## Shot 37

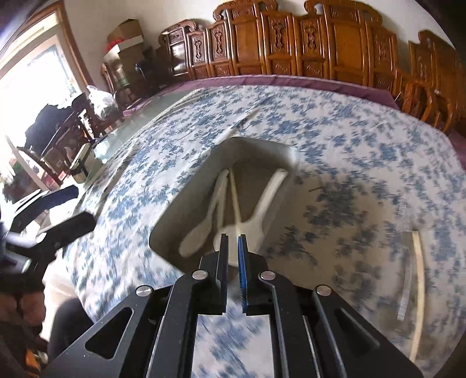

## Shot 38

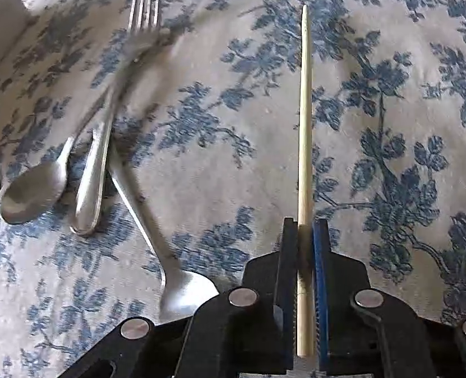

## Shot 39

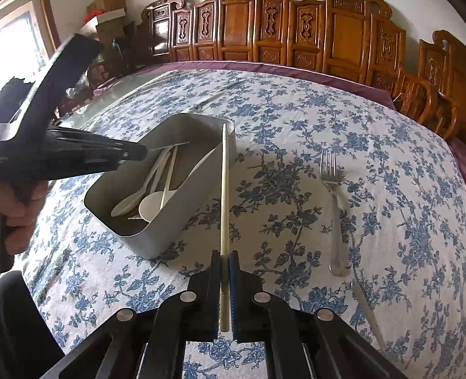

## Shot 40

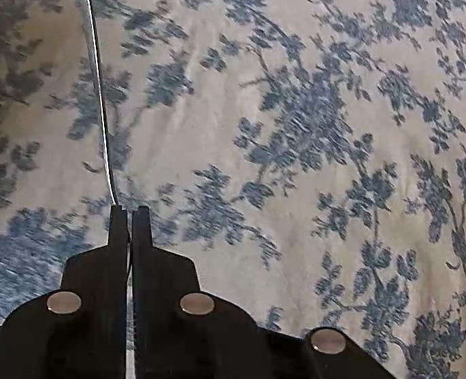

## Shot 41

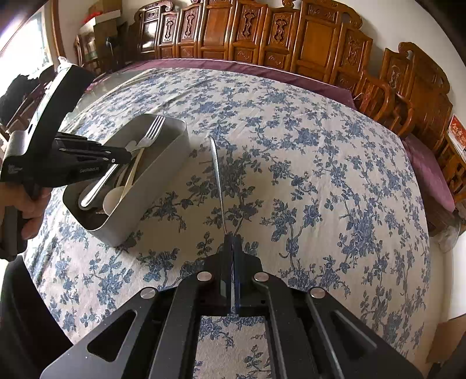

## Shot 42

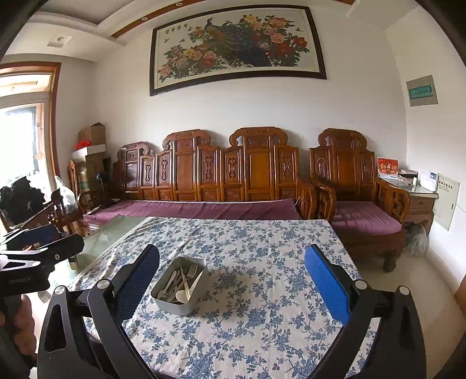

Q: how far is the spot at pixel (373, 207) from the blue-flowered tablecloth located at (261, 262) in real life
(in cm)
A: About 120.2 cm apart.
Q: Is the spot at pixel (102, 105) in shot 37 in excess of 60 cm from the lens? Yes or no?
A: yes
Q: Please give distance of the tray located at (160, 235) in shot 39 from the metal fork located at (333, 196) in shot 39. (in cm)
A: I get 21.3 cm.
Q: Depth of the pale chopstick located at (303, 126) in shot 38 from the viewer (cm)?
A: Close to 14.7 cm.
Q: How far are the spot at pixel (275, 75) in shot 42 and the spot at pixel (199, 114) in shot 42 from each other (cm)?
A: It comes to 81.3 cm.
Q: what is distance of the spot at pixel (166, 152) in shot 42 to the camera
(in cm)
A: Roughly 170.2 cm from the viewpoint.
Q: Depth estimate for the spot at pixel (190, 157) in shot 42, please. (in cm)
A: Looks like 165.3 cm.
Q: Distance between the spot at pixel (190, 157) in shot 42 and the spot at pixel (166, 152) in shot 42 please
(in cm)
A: About 27.5 cm, straight-line.
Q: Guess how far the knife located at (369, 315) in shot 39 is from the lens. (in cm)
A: Roughly 14.1 cm.
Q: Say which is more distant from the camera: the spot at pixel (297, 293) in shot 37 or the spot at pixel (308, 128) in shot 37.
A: the spot at pixel (308, 128) in shot 37
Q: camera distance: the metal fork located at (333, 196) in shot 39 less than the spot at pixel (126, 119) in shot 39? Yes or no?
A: yes
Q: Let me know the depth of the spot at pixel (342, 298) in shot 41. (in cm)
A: Around 16.5 cm.
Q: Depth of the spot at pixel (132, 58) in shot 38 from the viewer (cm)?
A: Looks like 21.7 cm.
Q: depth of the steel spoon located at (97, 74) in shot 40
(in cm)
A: The steel spoon located at (97, 74) in shot 40 sits about 24.0 cm away.
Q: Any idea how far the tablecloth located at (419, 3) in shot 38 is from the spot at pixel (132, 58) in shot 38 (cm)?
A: Roughly 20.0 cm in a straight line.
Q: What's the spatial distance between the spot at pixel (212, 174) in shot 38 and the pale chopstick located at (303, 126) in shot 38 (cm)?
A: About 4.8 cm.
